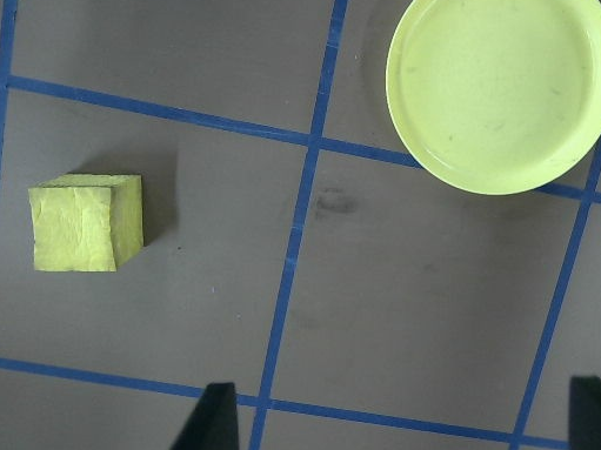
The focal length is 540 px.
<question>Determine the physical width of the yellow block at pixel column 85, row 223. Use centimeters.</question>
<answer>Around 8.0 centimeters, I'd say.</answer>
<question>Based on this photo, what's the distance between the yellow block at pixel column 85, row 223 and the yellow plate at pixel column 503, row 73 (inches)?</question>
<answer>13.2 inches</answer>
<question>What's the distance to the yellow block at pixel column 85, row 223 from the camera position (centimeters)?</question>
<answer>Estimated at 38.3 centimeters.</answer>
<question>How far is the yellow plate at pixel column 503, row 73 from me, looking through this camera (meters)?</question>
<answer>Its depth is about 0.435 meters.</answer>
